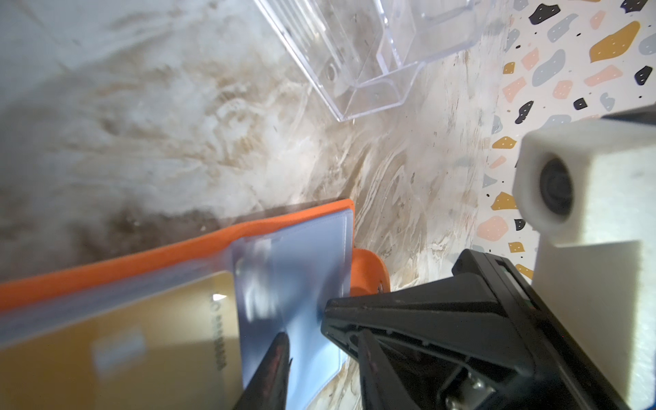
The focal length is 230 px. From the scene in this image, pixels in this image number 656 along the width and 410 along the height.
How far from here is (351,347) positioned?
118 millimetres

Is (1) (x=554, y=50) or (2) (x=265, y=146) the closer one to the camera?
(2) (x=265, y=146)

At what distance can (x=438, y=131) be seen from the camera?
231 mm

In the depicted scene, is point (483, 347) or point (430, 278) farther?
point (430, 278)

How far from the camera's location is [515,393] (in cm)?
8.8

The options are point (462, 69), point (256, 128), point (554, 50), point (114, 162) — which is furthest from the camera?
point (554, 50)

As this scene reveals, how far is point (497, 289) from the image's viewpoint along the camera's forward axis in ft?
0.365

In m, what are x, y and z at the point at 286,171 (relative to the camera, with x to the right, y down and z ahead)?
(-0.016, -0.018, 0.097)

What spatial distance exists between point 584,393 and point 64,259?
0.163m

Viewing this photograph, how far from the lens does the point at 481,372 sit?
9.0 centimetres

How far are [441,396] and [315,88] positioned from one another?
0.477 ft

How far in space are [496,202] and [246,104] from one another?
626mm

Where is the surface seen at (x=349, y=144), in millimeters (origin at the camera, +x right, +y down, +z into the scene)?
(14, -36, 127)

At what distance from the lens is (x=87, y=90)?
5.2cm

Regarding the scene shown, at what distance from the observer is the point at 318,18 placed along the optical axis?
0.097 meters

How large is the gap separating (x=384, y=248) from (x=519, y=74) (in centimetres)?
56.2

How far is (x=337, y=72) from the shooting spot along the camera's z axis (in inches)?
4.33
